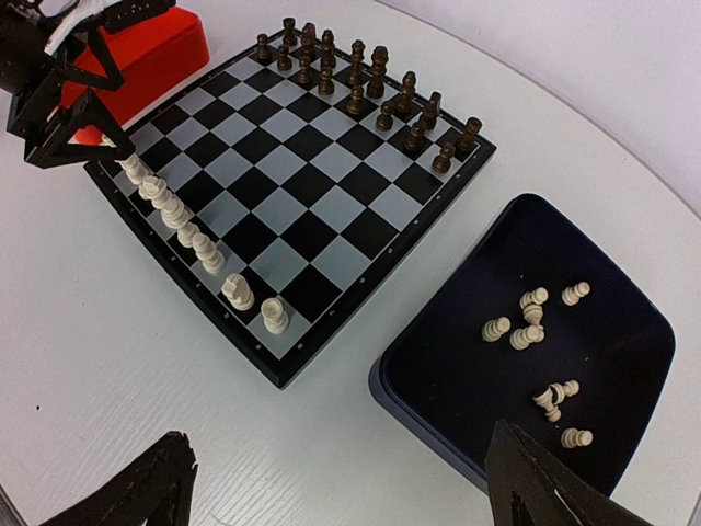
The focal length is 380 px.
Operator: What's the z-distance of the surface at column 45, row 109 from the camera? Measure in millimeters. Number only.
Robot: 183
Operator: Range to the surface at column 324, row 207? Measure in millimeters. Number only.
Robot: 287
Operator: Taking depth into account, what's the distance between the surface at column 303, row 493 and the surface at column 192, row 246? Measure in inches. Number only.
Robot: 7.4
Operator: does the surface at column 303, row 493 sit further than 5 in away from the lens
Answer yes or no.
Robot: Yes
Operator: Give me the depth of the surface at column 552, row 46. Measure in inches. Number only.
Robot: 14.7
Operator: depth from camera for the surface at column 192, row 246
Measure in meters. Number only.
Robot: 0.251
